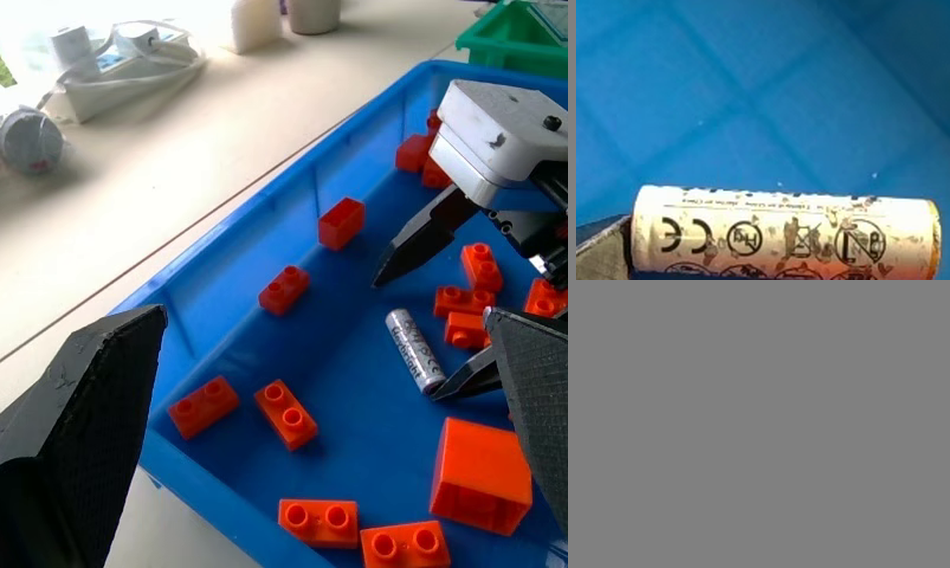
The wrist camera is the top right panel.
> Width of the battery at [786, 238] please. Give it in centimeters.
~1.4 centimeters
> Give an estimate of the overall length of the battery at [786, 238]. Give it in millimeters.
~48 millimeters
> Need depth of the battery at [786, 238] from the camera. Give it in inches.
~3.8 inches
